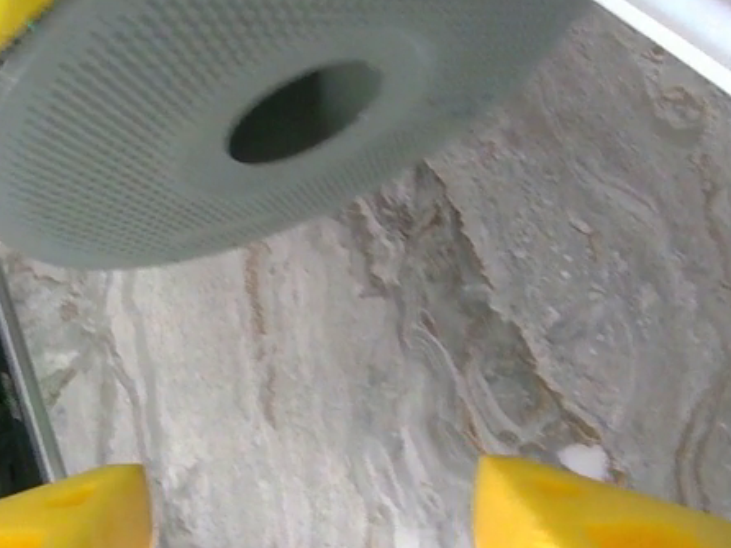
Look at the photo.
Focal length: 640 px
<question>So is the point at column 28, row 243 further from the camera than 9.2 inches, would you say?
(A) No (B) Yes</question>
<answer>(A) No</answer>
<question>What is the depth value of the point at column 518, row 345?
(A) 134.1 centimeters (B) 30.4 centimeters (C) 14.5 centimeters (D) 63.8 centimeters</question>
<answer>(B) 30.4 centimeters</answer>
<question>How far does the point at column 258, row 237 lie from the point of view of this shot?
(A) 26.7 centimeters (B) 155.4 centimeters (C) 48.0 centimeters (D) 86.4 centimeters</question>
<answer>(A) 26.7 centimeters</answer>
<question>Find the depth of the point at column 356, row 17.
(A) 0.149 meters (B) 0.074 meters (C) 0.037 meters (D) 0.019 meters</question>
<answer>(A) 0.149 meters</answer>
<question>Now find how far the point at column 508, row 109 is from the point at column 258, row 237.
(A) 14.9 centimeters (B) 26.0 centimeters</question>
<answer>(A) 14.9 centimeters</answer>
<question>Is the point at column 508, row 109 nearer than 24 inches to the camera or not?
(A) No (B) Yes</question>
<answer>(B) Yes</answer>
